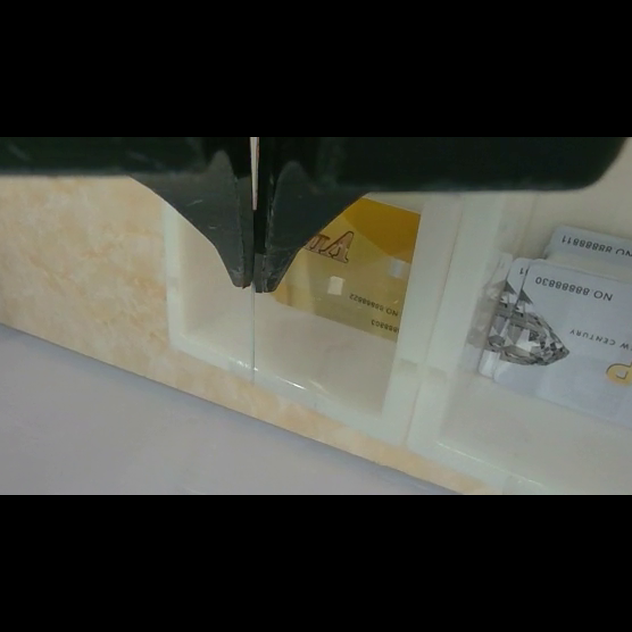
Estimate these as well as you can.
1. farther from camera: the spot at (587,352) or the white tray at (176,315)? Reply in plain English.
the white tray at (176,315)
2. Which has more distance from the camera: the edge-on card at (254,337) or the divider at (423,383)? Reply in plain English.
That's the edge-on card.
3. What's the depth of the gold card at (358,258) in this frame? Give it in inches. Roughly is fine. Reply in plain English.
Depth: 9 in.
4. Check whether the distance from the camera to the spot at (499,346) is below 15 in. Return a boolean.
True
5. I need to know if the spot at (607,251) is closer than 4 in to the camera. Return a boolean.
False
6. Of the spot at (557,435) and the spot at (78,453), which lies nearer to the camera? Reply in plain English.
The spot at (557,435) is closer to the camera.
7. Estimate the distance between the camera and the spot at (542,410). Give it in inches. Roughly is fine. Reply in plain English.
That's 8 in.
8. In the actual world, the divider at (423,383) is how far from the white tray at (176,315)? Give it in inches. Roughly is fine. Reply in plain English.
roughly 5 in
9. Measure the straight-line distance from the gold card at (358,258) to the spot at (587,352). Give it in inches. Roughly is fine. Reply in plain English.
About 4 in apart.
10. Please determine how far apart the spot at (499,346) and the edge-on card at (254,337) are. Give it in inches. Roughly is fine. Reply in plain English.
roughly 4 in
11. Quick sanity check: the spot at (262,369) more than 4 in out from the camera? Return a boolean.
True
